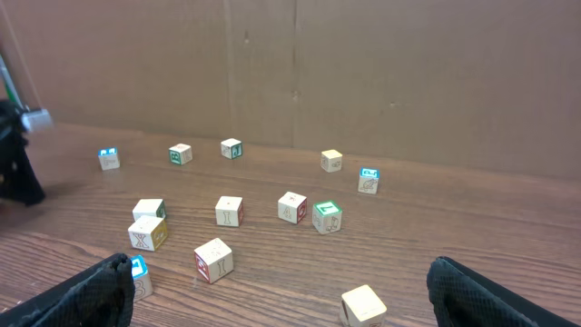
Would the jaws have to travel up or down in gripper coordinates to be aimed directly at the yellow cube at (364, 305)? down
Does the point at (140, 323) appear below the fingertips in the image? yes
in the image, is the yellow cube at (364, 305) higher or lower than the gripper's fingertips lower
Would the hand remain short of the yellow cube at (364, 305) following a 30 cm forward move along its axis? no
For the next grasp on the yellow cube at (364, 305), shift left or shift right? right
